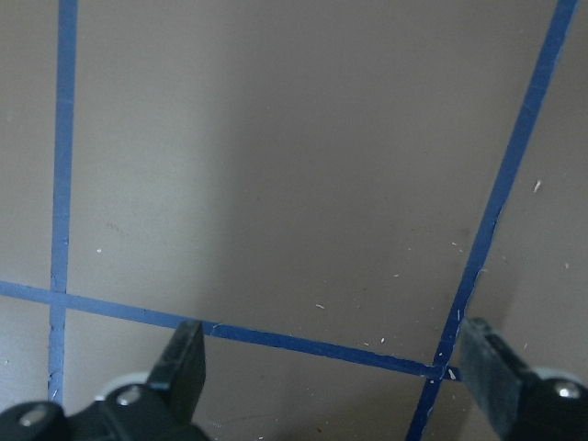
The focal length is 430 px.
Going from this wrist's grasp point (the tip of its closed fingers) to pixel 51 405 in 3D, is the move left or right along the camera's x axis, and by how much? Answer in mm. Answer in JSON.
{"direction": "left", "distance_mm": 68}

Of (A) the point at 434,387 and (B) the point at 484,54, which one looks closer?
(B) the point at 484,54

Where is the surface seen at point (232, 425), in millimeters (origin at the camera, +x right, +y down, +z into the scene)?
(-45, 137, 285)

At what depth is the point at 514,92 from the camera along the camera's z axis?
8.54 inches

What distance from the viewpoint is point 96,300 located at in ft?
0.86

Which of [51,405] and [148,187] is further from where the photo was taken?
[148,187]

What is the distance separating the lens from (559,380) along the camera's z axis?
99 mm

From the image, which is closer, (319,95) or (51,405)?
(51,405)

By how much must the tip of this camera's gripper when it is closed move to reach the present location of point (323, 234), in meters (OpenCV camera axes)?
(0.001, -0.030, 0.085)

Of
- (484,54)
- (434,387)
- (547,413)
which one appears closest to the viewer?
(547,413)

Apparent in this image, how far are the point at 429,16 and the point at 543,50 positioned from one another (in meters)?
0.06

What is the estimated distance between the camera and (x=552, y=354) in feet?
0.85

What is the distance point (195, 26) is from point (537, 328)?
0.838 feet

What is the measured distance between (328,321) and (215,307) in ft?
0.23

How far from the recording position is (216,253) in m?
0.25

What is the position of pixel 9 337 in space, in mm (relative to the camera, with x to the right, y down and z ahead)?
(-187, 76, 274)

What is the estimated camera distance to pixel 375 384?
0.27 m

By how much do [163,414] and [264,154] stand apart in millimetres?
162

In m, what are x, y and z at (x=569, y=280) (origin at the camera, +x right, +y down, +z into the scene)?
(0.153, 0.035, 0.244)

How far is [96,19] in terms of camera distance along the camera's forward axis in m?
0.22

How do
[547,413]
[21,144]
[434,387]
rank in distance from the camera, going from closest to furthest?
[547,413] < [21,144] < [434,387]

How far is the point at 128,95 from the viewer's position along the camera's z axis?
0.23 meters

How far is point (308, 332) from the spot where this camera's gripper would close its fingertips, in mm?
108

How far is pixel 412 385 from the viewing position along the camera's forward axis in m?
0.27

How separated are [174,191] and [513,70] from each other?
189mm

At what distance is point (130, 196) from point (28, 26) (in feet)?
0.33

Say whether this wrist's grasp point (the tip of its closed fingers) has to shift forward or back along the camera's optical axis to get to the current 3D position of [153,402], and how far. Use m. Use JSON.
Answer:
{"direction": "back", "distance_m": 0.063}
